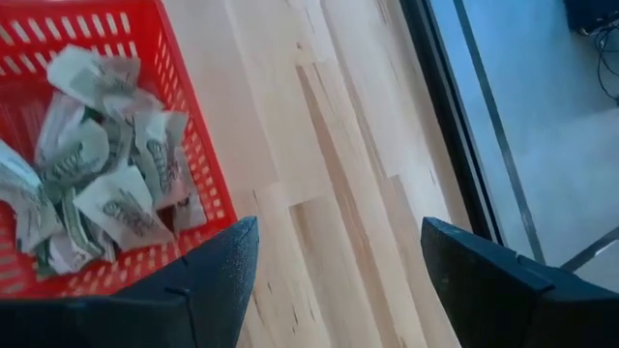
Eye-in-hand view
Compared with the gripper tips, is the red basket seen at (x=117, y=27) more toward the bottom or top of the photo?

top

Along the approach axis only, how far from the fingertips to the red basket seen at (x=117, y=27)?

10.8 centimeters

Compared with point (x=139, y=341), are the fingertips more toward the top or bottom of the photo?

top

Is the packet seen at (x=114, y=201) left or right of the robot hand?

left

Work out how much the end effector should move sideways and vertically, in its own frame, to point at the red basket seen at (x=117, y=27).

left: 12.8 centimeters and up: 7.3 centimeters

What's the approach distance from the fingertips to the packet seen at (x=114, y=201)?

5.8 centimeters

